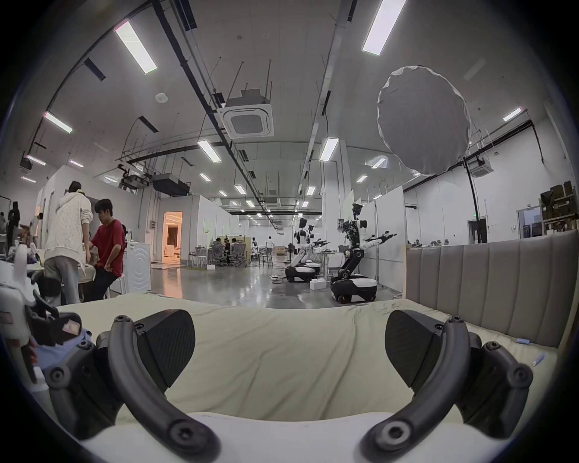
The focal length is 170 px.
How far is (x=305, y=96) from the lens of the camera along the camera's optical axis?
390.1 cm

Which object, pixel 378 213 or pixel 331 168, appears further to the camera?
pixel 331 168

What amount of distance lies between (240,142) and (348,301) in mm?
6448

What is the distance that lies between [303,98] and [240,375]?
5.595 meters

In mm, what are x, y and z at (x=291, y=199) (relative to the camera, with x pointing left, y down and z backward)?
(-94, -1492, -7831)

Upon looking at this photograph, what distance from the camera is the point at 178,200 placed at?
645.4cm

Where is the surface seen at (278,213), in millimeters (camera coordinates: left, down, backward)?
(463, -819, -7450)

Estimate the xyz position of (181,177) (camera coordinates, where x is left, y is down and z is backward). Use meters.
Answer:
(4.699, -2.384, -6.312)

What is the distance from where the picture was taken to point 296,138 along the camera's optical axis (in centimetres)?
581.6

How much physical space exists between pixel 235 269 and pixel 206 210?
3.029 meters

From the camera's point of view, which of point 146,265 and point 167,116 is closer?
point 146,265

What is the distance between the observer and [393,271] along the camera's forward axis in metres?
2.630

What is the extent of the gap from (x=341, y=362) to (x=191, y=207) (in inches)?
297.17

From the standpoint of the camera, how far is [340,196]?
607.7cm

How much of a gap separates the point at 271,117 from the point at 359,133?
3829mm

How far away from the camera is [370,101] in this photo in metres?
3.570

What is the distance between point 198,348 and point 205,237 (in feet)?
23.464

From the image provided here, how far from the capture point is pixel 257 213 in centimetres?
757.4

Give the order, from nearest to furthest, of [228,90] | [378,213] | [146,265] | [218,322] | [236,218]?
[218,322]
[146,265]
[378,213]
[228,90]
[236,218]

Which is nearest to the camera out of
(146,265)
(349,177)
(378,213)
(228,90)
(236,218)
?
(146,265)

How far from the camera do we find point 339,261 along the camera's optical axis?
4.470m

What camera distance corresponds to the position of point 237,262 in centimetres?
660.0

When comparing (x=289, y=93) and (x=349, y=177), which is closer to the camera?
(x=289, y=93)
